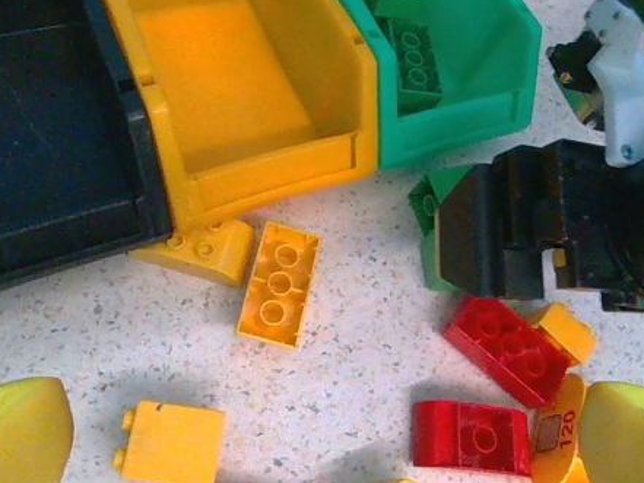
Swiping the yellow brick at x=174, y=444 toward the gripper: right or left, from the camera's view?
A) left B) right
B
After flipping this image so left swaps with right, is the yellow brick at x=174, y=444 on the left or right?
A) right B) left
A
